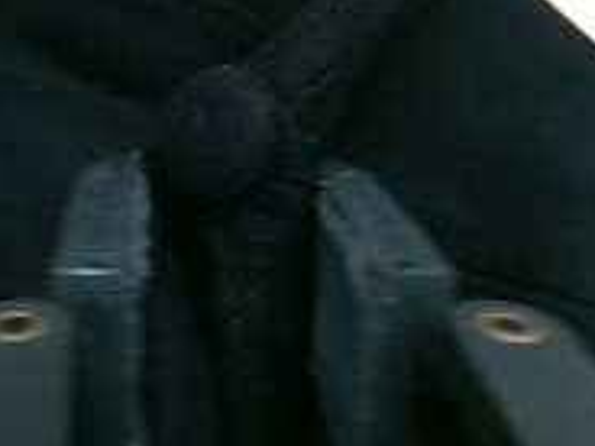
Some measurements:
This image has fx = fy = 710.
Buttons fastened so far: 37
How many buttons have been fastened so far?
37 buttons
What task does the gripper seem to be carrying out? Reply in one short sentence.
It seems to be handling a button on a dark garment.
Guess how far the top button @ <221, 127> is from the lens.
9.5 cm.
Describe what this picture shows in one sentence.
Two dark gripper fingers sit on either side of a strip of dark fabric, with a round cloth-covered button near their tips.
what is distance between pixel <237, 30> and pixel <121, 334>
7.4 cm.
In the actual world, pixel <509, 114> is how far from pixel <561, 279>?
2.9 cm.
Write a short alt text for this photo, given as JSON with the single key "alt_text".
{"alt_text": "Close-up of a fabric-covered button on dark cloth, between two gripper jaws"}
What is the true 3D distance from pixel <79, 121> to the top button @ <221, 127>?
4.6 cm.
